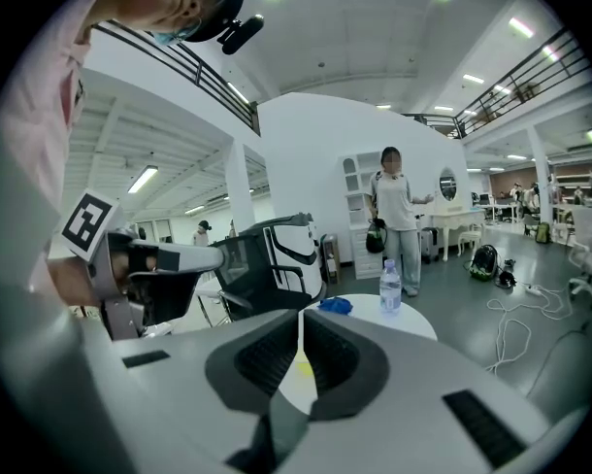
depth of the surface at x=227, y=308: 1.35 meters
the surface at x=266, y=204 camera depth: 4.96 meters
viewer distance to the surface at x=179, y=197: 3.96 meters
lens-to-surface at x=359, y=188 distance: 2.08 meters
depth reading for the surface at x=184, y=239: 5.57 meters
